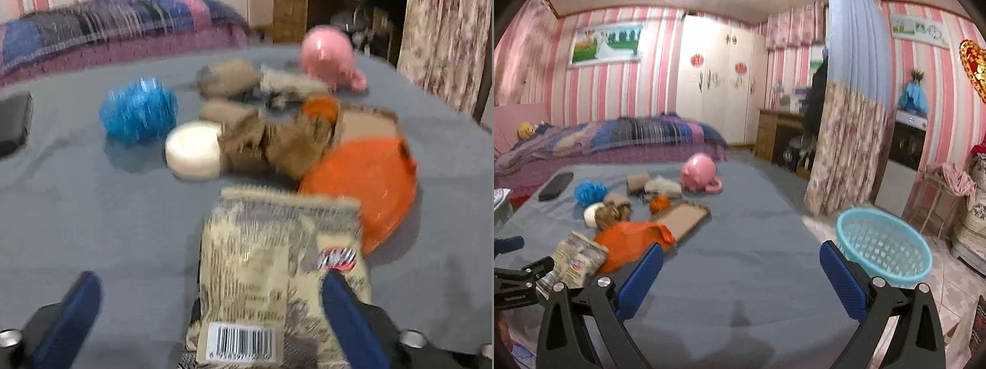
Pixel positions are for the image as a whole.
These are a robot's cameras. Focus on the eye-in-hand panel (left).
**Question:** how wide the blue crumpled bag seen at (x=139, y=114) is?
(1) 8 centimeters
(2) 13 centimeters
**Answer:** 1

**Question:** please estimate depth for the black phone seen at (x=1, y=129)
(1) 62 centimeters
(2) 124 centimeters
(3) 31 centimeters
**Answer:** 3

**Question:** Which of the orange plastic bag seen at (x=368, y=183) and the pink pig mug seen at (x=327, y=57) is at the front, depth-wise?
(1) the orange plastic bag
(2) the pink pig mug
**Answer:** 1

